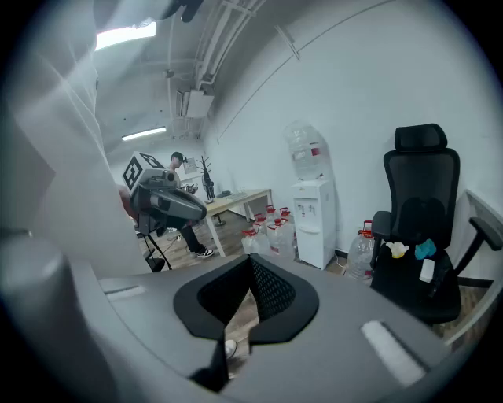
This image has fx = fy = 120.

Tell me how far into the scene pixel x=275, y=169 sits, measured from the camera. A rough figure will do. 1.6 m
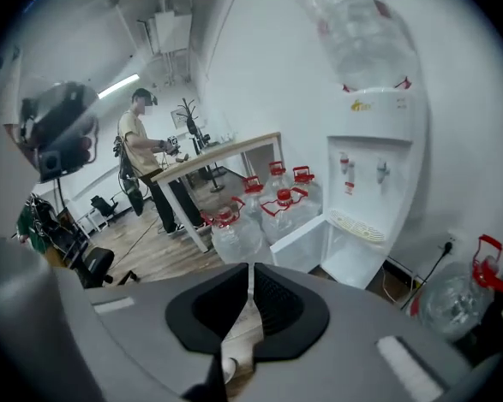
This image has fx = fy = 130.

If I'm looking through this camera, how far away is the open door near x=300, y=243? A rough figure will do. 0.5 m
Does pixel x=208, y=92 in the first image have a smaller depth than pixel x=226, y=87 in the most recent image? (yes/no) no
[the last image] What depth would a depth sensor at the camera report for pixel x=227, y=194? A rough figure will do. 2.2 m
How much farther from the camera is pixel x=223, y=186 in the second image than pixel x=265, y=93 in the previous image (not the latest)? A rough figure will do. 1.4 m
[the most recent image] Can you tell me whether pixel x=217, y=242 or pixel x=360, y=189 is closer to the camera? pixel x=360, y=189
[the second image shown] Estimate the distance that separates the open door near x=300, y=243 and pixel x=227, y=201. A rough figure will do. 1.6 m
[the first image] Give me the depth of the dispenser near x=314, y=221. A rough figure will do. 0.9 m
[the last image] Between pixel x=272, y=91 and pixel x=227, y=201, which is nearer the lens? pixel x=272, y=91
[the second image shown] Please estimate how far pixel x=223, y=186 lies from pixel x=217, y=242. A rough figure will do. 2.1 m
